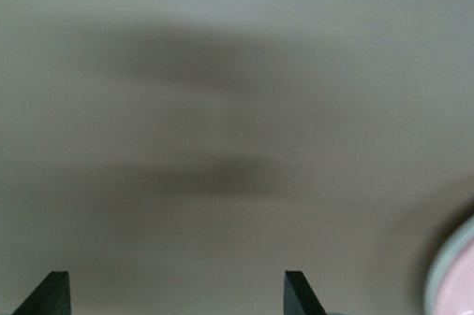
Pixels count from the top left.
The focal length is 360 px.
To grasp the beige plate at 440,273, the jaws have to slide right.
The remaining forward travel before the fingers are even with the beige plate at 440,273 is 120 millimetres.
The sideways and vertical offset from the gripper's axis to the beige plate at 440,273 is 202 millimetres to the right and 54 millimetres down.
